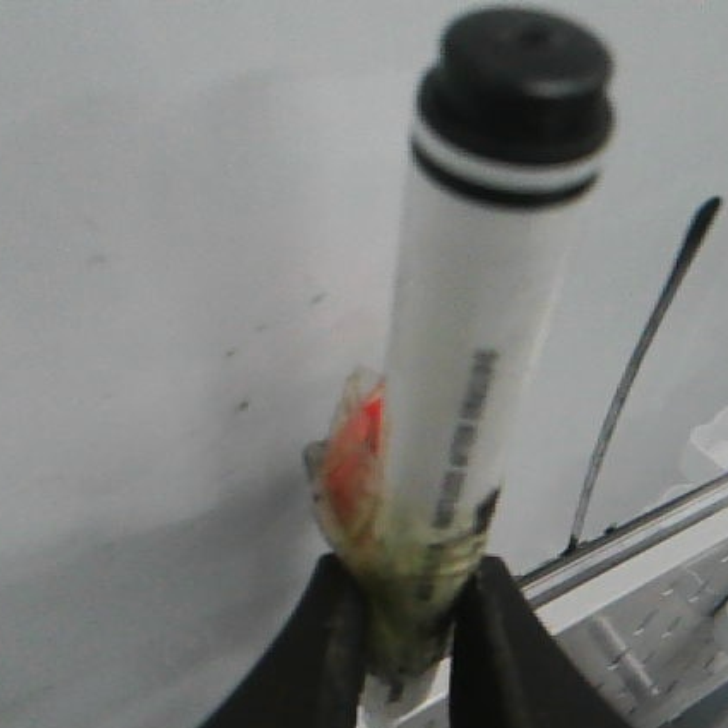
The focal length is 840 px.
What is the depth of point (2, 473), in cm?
11.0
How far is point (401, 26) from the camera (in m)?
0.094
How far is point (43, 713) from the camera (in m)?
0.159
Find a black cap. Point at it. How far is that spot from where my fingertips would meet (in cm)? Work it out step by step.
Where the fingertips would meet: at (411, 617), depth ≈ 11.6 cm
Black cap: at (513, 89), depth ≈ 5.9 cm
Ahead = object depth - fingertip depth = 5.9 - 11.6 = -5.7 cm
Right of the fingertips ≈ 0.7 cm
Down from the fingertips ≈ -5.3 cm
Distance = √(ahead² + right² + down²) = √((-5.7)² + 0.7² + (-5.3)²) = 7.8 cm
